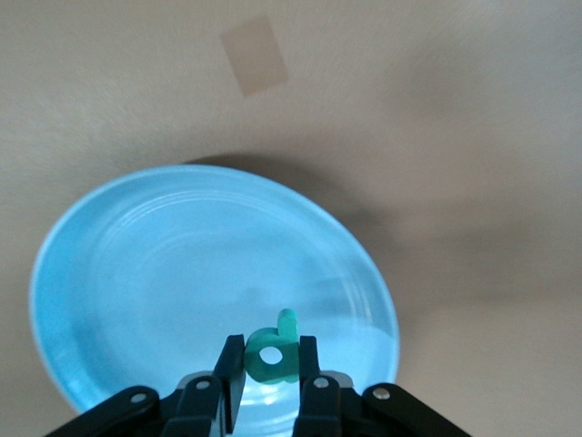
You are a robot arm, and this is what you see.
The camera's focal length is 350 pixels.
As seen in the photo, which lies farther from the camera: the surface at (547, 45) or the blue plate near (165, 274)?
The blue plate near (165, 274).
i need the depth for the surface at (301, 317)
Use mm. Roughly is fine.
196 millimeters.
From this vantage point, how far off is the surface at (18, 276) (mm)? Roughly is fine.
213 millimeters.
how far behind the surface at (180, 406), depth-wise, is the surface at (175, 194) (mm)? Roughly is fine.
71 millimeters.
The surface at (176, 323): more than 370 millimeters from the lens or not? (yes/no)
No.
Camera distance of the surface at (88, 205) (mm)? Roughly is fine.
169 millimeters.
